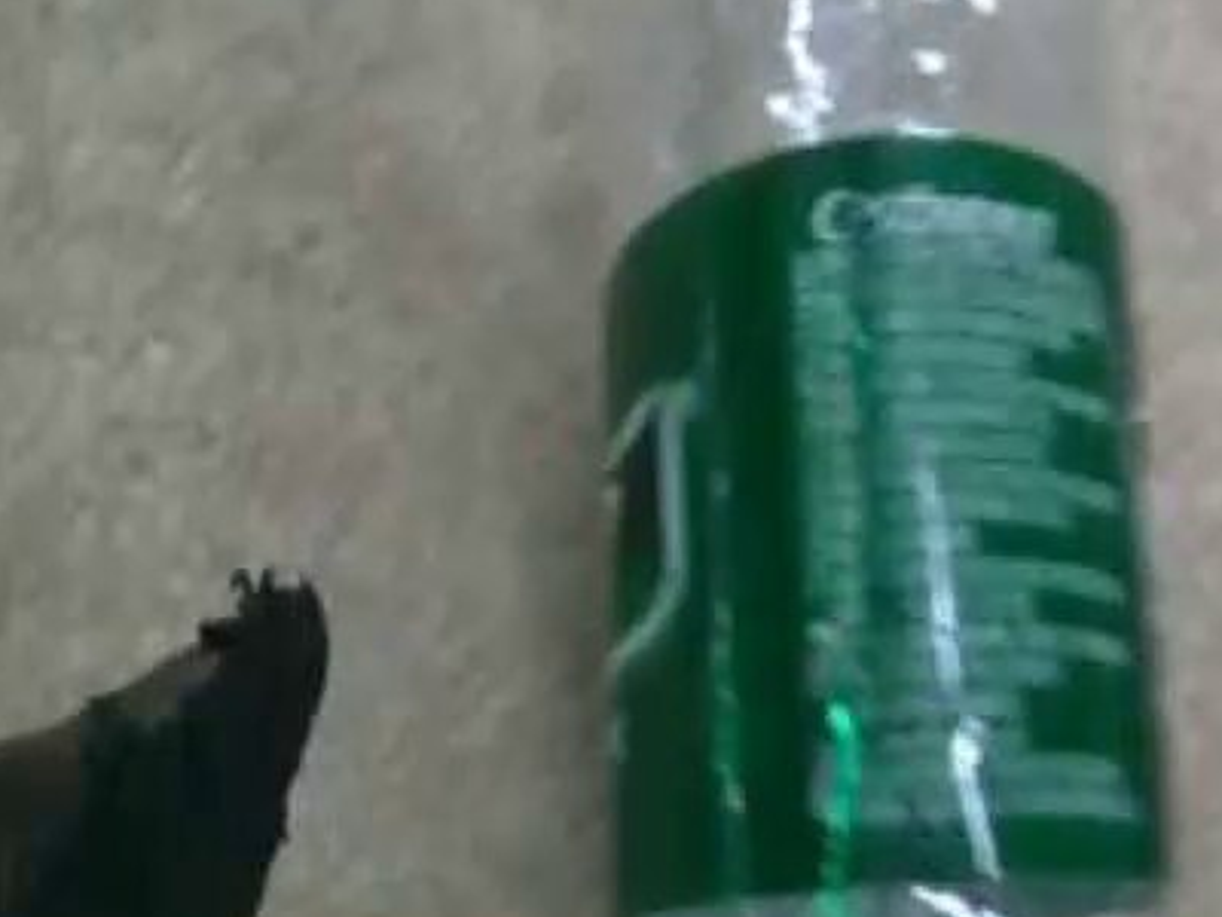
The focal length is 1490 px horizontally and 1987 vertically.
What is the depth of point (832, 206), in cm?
13.9
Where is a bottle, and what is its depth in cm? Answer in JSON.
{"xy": [887, 814], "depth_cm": 13.1}
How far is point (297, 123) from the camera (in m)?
0.168
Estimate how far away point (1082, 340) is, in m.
0.143
